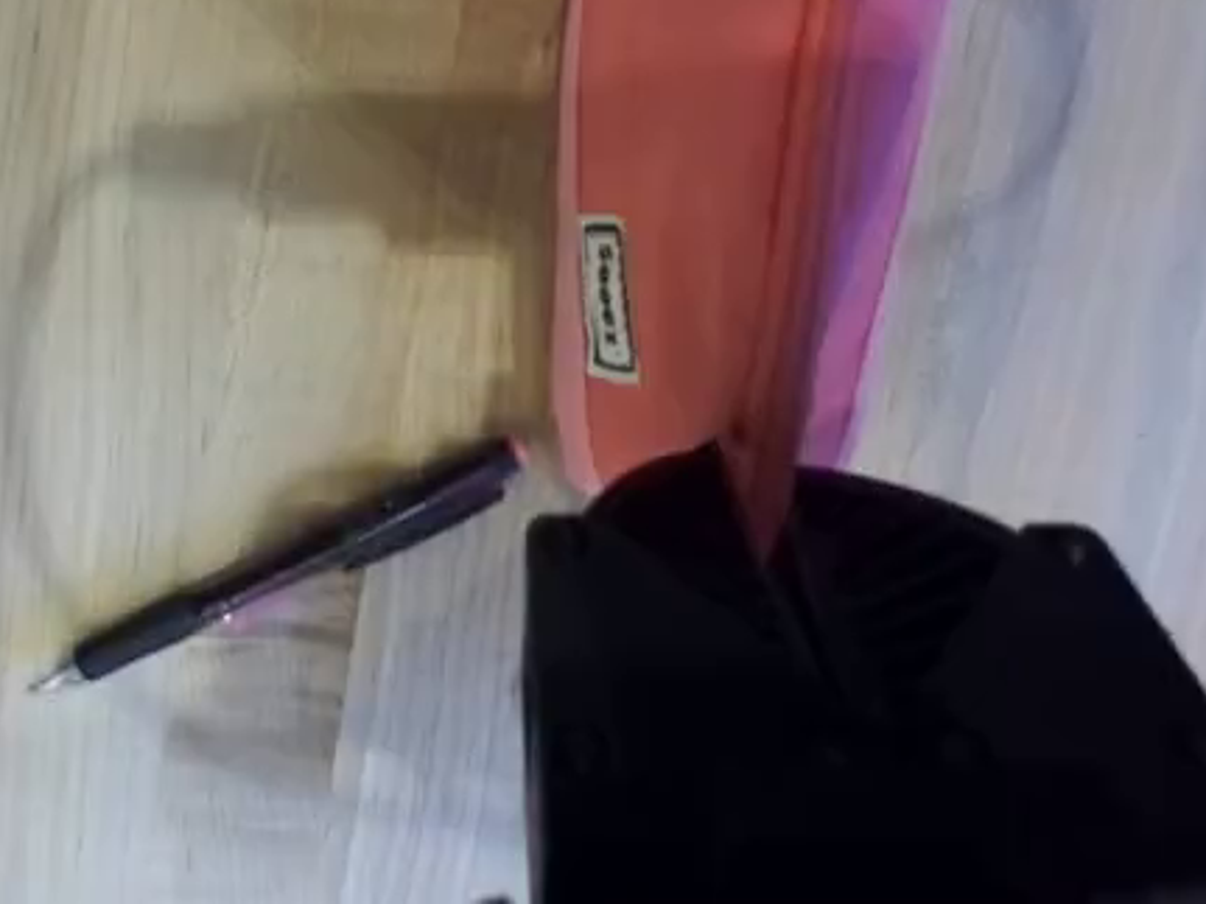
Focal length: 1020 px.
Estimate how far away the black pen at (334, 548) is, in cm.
27.9
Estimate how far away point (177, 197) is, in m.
0.261
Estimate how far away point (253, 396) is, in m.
0.269
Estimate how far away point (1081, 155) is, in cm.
26.8
